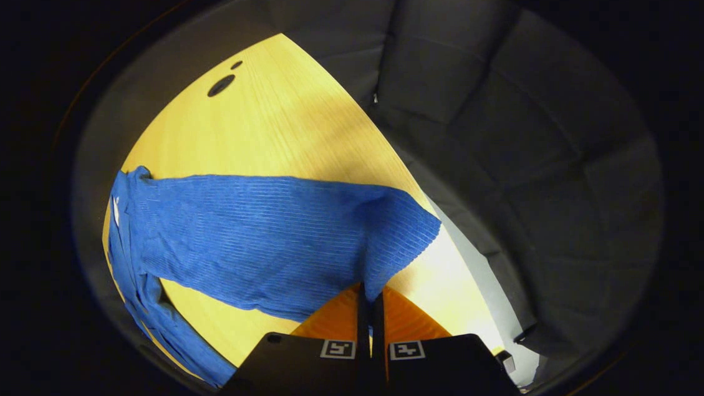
Guess how far the yellow wooden table at (285, 125) is from the lens. In centimetres, please. Tell me briefly. Depth: 18.9 cm.
Distance from the point at (274, 269) to the yellow wooden table at (285, 125) (centimetres)? Tell me briefly. Close to 16.0 cm.
Range to the point at (391, 122) (centimetres)? Tell me briefly. Estimated at 77.6 cm.
From this vantage point, how far off is the point at (307, 132) (centimetres)? Tell me briefly. 18.4 cm from the camera.
How far does the point at (251, 96) lie from the point of view of this shot (centimetres)? Tell me briefly. Maybe 20.9 cm.
